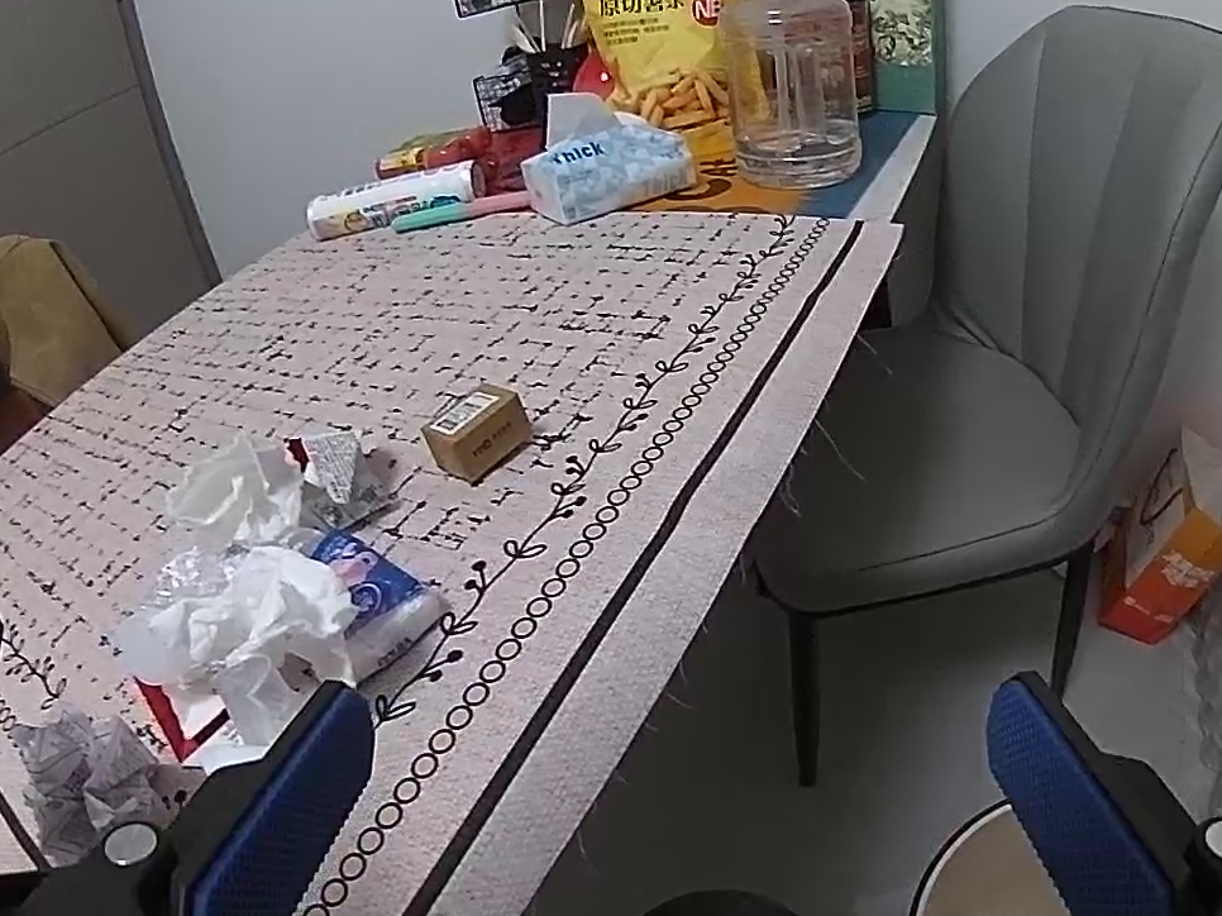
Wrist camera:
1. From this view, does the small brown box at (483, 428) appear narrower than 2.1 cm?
no
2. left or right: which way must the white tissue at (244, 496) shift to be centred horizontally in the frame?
right
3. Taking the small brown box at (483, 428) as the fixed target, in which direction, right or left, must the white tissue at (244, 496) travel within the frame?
right
